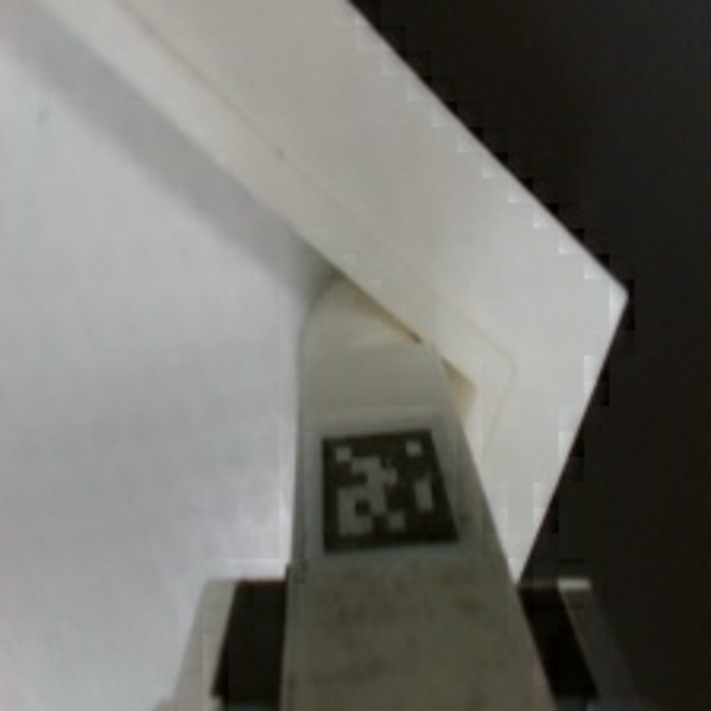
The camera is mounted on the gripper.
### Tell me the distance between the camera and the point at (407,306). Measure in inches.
4.5 in

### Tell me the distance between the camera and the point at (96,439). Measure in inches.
5.5 in

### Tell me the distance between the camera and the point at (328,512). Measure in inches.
2.9 in

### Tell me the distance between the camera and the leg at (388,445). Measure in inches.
3.3 in

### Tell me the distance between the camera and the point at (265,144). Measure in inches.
4.0 in

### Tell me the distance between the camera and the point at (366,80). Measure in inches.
4.0 in

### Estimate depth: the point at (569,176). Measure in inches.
5.6 in

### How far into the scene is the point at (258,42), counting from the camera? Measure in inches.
3.8 in

